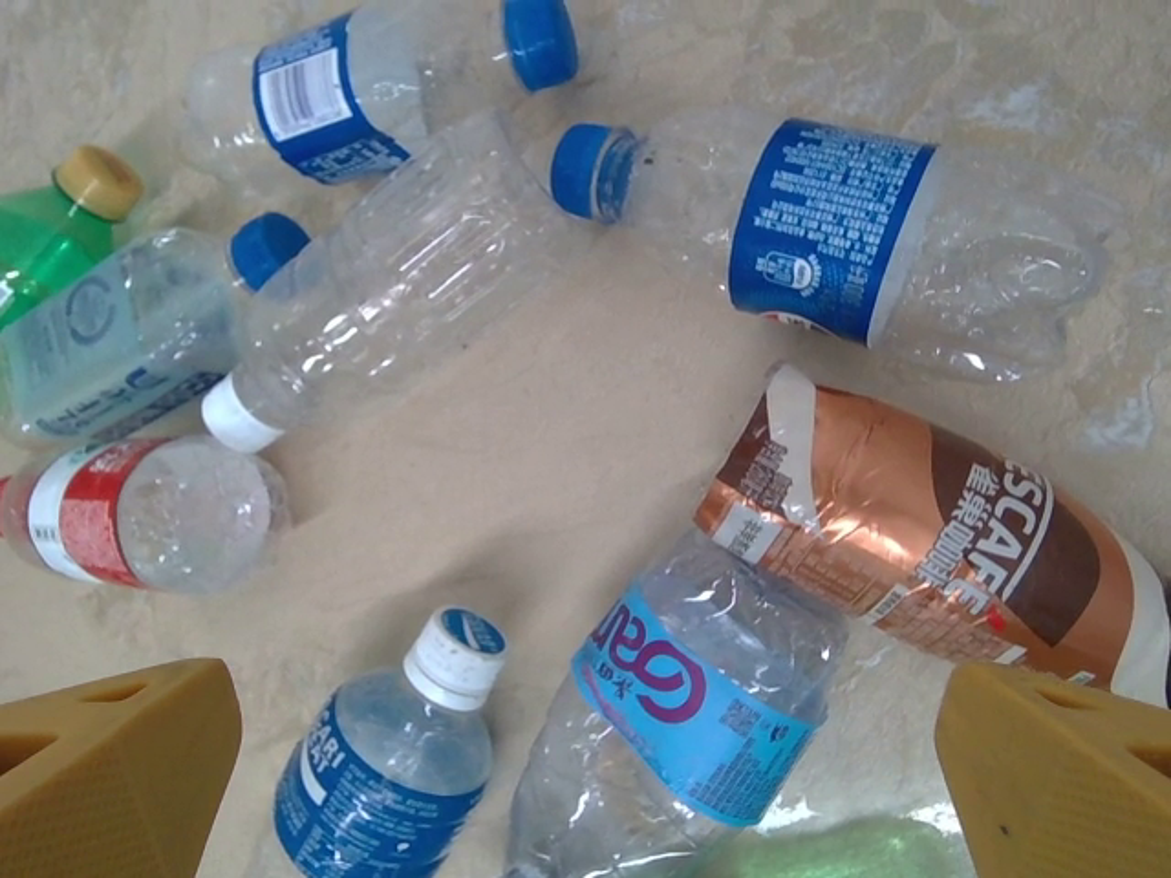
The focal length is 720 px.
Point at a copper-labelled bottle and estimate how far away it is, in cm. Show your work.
Pixel: (915, 531)
Edges: (913, 640), (1000, 457)
Size in the image = √((1000 - 913)² + (640 - 457)²) = 203 px
Actual size ≈ 5.1 cm
Distance from the camera = focal length · actual size / size in the image = 720 · 5.1 / 203 = 18.1 cm
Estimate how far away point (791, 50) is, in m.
0.246
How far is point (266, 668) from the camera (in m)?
0.321
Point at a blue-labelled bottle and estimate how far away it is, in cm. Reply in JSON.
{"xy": [681, 703], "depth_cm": 20.0}
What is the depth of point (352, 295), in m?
0.238
